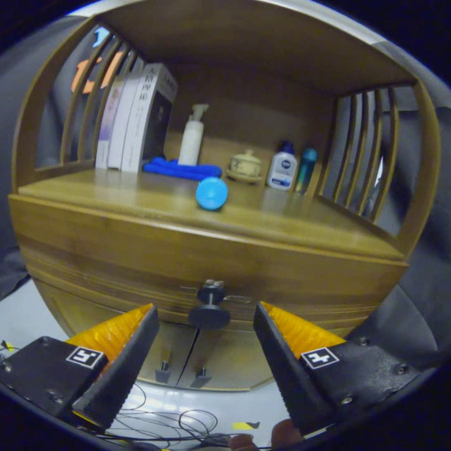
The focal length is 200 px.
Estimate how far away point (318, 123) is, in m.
0.43
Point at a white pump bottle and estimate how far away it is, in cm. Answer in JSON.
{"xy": [192, 135], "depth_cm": 42.6}
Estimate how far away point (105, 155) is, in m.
0.35
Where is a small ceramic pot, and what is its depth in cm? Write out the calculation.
Location: (245, 166)
Opposite edges: (229, 162), (263, 169)
Size in pixels = √((263 - 229)² + (169 - 162)²) = 35 px
Physical size ≈ 7.9 cm
Depth = focal length × physical size / size in pixels = 200 × 7.9 / 35 = 45.1 cm
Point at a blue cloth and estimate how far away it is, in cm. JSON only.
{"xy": [179, 169], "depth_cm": 38.1}
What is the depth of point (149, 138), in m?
0.36
